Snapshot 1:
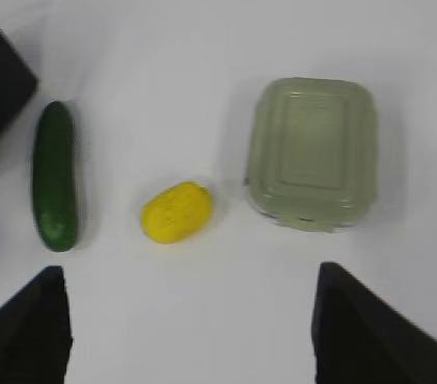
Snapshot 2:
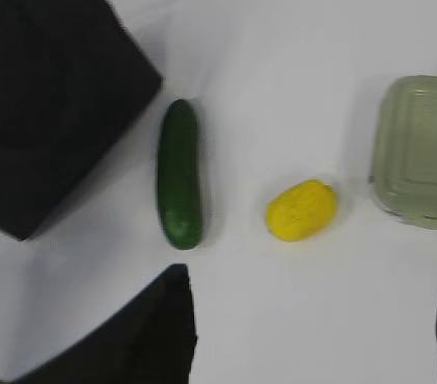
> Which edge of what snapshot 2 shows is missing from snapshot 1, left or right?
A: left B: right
A: left
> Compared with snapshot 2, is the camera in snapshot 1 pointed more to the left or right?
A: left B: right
B: right
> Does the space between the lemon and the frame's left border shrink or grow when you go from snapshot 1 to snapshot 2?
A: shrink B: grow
B: grow
